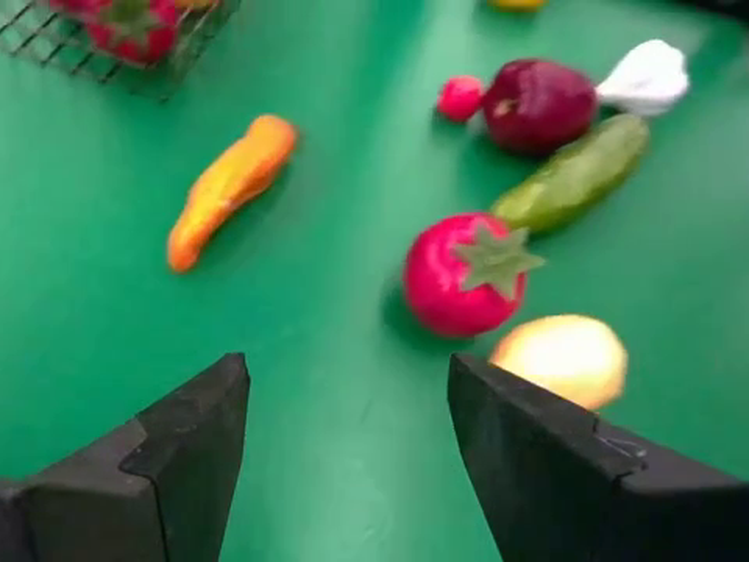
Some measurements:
right or left: where does the orange carrot located at (239, 177) have to go to get to the wider basket located at (16, 25)? Answer: left
Which lateral side of the fingertips, as seen in the photo, is the red tomato-like fruit located at (467, 264) on? Answer: right
Does 70 centimeters of forward motion undershoot the wider basket located at (16, 25), in terms of where the gripper's fingertips end up? Write 1 for yes and 0 for no. Answer: 0
